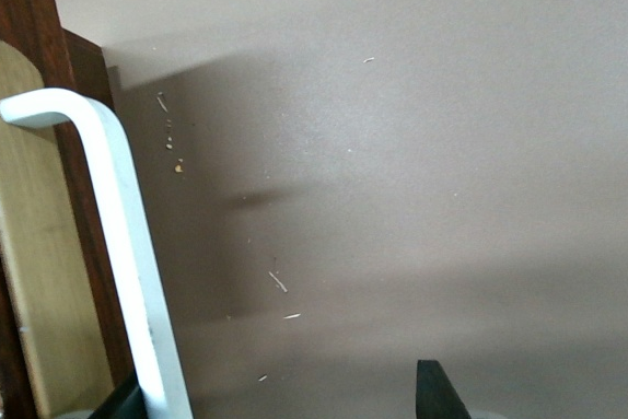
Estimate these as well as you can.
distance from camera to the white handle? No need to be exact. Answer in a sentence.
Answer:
That's 0.13 m.
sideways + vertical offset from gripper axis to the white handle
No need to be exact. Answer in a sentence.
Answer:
Adjust 0.07 m left and 0.10 m up.
